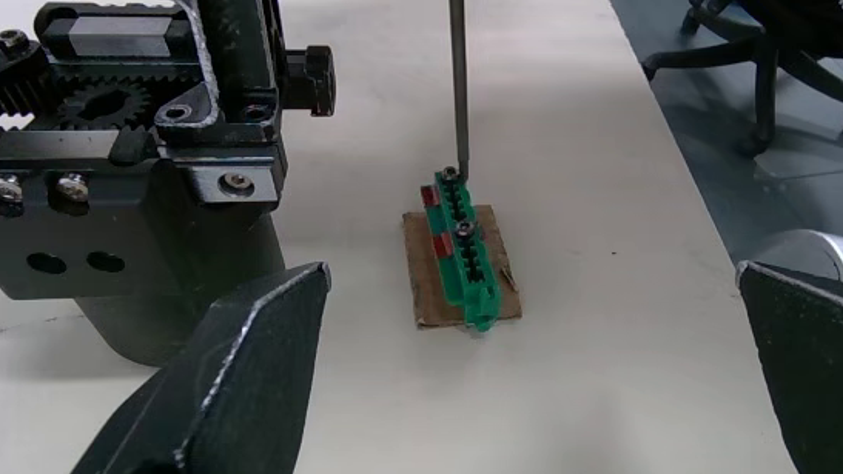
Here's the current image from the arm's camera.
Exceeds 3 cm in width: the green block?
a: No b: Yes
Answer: a: No
